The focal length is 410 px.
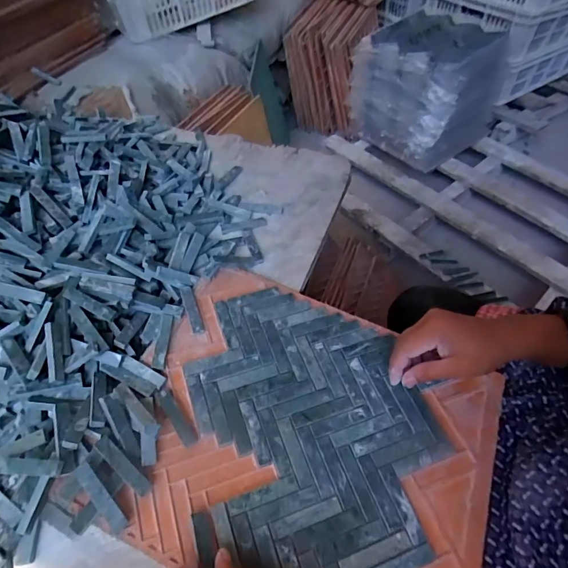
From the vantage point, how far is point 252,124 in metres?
1.117

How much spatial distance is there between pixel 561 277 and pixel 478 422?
734mm

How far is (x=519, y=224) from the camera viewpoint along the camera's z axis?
1.094 metres

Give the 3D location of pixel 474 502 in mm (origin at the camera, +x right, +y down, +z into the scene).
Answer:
(172, 198, 377)

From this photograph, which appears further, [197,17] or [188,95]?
[197,17]

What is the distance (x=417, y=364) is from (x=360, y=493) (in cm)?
12.8

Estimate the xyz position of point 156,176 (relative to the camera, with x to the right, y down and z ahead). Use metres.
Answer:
(-0.185, -0.156, 0.593)

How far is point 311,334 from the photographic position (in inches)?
18.00

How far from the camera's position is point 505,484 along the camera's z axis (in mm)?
385

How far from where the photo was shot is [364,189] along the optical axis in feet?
3.888

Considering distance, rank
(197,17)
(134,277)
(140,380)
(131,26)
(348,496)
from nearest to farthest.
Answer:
(348,496)
(140,380)
(134,277)
(131,26)
(197,17)

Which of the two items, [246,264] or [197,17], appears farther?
[197,17]

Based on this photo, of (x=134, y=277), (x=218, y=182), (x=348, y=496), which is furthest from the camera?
(x=218, y=182)

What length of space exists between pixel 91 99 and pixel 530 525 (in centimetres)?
101.9

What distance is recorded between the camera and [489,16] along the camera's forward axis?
1.237m

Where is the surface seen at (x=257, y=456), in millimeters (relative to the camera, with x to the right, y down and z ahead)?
(-25, 159, 379)

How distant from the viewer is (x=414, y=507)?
36.9cm

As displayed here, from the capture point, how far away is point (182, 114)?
1057 mm

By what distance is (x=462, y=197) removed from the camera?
3.904 ft

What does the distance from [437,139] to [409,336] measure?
0.901 meters

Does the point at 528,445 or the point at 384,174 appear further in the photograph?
the point at 384,174

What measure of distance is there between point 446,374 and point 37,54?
1039mm

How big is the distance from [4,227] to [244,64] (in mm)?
996
